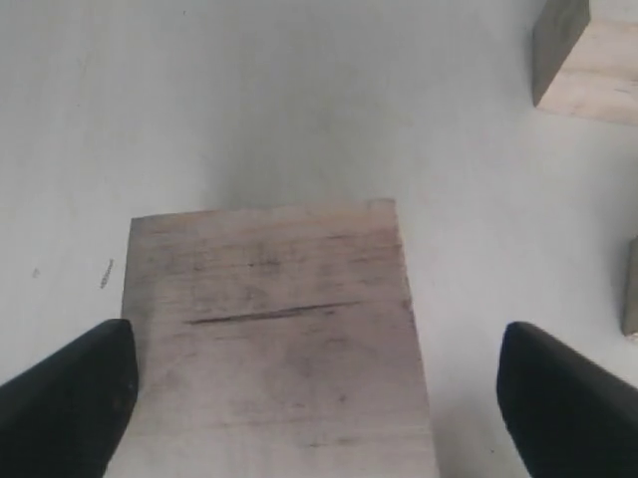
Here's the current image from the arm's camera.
Which one is more in the foreground, pixel (371, 34) or pixel (225, 420)?
pixel (225, 420)
What's the camera depth reading for pixel (126, 358), in millimetres? Roughly is fine. Digits only.
112
Estimate depth: pixel (618, 98). (Unit: millimetres) Roughly is fine. Digits only.
241
Who's farther from the camera here, pixel (107, 324) or pixel (553, 129)?
pixel (553, 129)
